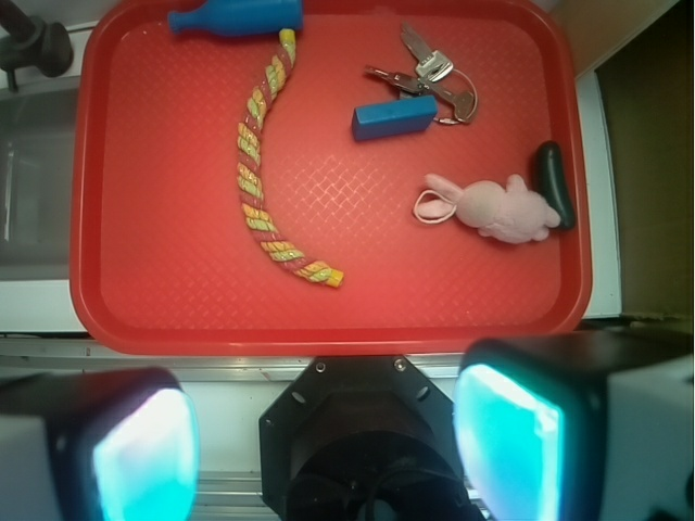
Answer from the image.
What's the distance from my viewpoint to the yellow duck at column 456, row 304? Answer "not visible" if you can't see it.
not visible

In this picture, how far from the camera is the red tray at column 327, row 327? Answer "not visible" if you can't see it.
28.2 centimetres

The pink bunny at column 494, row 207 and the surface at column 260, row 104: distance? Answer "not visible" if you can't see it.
19.5 centimetres

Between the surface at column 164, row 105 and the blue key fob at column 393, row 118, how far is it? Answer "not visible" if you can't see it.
18.9 centimetres

